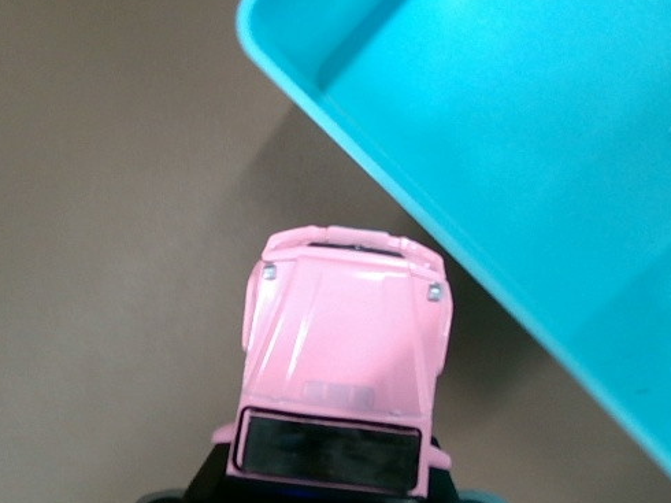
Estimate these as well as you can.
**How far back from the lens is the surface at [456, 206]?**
268 millimeters

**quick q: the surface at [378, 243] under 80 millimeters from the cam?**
Nope

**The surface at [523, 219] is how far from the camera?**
267 millimeters

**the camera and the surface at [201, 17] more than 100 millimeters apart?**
Yep

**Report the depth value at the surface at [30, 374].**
300 millimeters

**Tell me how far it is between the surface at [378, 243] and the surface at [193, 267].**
164 millimeters

